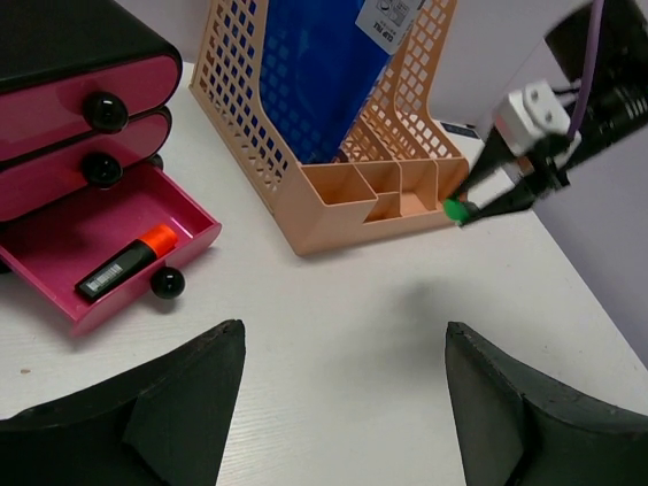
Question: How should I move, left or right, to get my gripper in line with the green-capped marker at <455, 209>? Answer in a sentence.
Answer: To bring the tool in line with the green-capped marker at <455, 209>, nudge it right.

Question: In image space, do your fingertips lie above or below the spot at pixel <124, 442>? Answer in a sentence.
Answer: The fingertips appear above the spot at pixel <124, 442> in the picture.

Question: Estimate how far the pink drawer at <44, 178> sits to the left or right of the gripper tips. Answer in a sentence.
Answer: The lateral move that lines the hand up with the pink drawer at <44, 178> is 0.239 m to the left.

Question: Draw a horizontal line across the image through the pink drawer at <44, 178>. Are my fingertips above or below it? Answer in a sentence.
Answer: The fingertips appear below the pink drawer at <44, 178> in the image.

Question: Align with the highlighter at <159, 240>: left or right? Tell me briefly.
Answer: The highlighter at <159, 240> lies to the gripper's left.

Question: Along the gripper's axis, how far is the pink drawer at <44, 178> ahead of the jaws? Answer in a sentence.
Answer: Moving straight along its axis, the tool tip reaches the level of the pink drawer at <44, 178> after 0.195 m.

